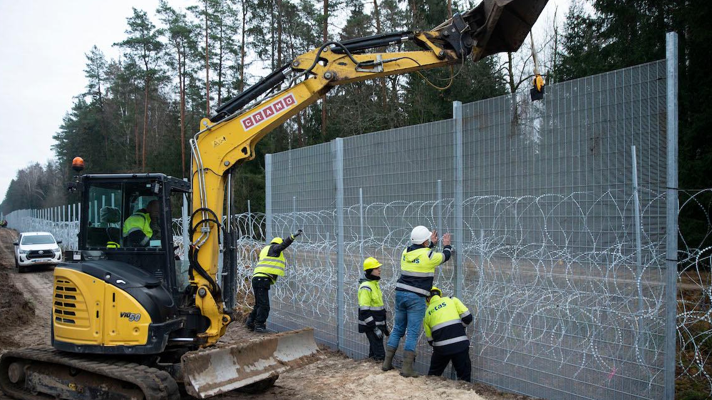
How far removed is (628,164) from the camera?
465 cm

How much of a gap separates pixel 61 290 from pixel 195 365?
1.82 meters

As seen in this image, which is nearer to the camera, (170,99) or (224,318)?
(224,318)

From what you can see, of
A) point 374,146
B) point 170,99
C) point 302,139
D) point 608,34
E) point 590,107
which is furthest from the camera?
point 170,99

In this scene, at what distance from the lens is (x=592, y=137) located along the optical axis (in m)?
4.93

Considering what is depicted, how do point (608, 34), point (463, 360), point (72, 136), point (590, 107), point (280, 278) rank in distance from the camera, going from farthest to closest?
point (72, 136)
point (608, 34)
point (280, 278)
point (463, 360)
point (590, 107)

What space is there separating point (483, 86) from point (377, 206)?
44.7 feet

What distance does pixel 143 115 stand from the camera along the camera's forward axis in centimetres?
4195

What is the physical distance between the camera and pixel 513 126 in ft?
18.4

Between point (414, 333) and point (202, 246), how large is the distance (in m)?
2.51

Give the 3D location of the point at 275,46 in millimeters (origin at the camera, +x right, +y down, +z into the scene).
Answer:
(-3946, -7546, 27334)

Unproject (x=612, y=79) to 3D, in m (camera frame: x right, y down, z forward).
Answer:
(2.20, -1.03, 4.80)

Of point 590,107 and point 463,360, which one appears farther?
point 463,360

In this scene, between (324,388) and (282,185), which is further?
(282,185)

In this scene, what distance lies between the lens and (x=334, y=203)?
8.28 metres

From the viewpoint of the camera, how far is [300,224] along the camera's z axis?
30.2 ft

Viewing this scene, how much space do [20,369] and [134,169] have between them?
36585 mm

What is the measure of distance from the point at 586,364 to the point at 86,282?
4.80 meters

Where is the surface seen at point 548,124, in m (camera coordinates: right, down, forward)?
(1.83, -0.72, 5.33)

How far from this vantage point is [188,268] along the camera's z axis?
636cm

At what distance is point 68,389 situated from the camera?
5.84 metres

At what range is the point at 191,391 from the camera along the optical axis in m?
5.04

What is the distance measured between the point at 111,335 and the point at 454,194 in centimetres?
385
